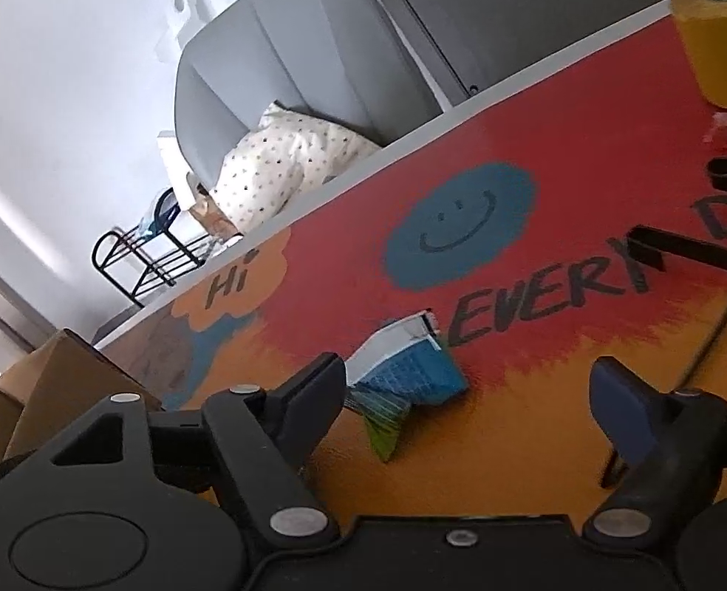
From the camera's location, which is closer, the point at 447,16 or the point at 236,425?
the point at 236,425

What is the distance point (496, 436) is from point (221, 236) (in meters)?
1.833

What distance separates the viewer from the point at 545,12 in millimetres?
1581

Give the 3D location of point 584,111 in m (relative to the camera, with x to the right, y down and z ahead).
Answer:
(0.126, -0.106, 0.288)

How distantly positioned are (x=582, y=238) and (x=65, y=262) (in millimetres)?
2921

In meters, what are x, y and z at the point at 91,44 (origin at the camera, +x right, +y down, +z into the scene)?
(-1.092, -0.902, 1.777)

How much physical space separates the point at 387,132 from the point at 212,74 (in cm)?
35.9

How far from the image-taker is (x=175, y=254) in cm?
242.8

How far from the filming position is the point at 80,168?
218.3 centimetres

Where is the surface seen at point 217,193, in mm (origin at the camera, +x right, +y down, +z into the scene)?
(-256, -169, 924)

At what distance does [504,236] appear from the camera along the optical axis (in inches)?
10.37

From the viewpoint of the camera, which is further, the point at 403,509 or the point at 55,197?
the point at 55,197

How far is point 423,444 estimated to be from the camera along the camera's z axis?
21.5cm

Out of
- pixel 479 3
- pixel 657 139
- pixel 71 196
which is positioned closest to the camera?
pixel 657 139

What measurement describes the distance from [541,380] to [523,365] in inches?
0.46

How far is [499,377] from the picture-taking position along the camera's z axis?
212 millimetres

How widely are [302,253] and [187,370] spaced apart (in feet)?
0.407

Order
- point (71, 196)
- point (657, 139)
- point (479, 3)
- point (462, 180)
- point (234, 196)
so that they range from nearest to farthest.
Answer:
point (657, 139), point (462, 180), point (234, 196), point (479, 3), point (71, 196)

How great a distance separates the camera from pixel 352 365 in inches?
8.79

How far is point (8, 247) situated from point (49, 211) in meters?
0.466

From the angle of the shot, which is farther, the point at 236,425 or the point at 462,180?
the point at 462,180

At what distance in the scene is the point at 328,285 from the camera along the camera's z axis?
0.342 meters

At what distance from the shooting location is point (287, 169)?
0.912 m
